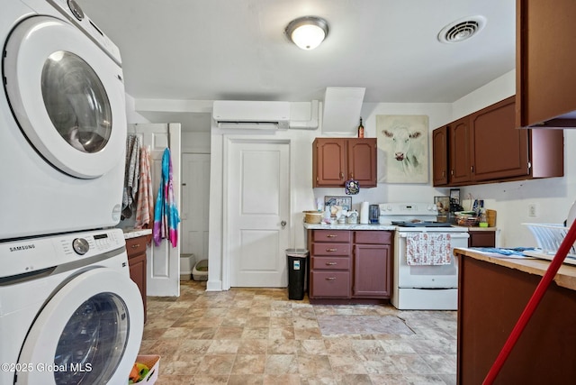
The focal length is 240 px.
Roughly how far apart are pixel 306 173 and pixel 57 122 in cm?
258

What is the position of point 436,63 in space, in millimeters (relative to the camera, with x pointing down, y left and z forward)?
(-1239, -1434, 2312)

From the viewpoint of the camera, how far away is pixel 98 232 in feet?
3.32

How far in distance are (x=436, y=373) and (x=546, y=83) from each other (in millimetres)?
1773

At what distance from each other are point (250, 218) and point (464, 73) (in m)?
2.93

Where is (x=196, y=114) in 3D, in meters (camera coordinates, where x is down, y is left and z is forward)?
(-1.04, 1.21, 3.19)

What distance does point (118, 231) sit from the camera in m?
1.14

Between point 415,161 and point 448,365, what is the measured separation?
7.47 feet

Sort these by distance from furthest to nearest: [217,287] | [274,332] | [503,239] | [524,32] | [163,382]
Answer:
1. [217,287]
2. [503,239]
3. [274,332]
4. [163,382]
5. [524,32]

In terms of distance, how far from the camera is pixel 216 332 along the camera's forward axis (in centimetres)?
209

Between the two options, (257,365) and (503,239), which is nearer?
(257,365)

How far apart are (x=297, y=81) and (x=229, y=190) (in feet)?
5.26

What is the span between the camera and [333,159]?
9.68ft

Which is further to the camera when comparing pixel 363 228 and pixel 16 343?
pixel 363 228

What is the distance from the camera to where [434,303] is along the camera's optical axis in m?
2.55

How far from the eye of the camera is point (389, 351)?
1.84m

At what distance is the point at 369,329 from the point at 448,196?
2.08 meters

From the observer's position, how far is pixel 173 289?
2.87m

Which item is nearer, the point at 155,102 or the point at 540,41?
the point at 540,41

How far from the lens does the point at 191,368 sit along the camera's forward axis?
1.63m

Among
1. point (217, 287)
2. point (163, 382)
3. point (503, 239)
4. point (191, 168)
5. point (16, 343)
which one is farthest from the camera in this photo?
point (191, 168)

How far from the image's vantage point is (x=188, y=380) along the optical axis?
151 cm

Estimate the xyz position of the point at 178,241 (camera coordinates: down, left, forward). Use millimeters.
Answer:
(579, 1302, 2861)
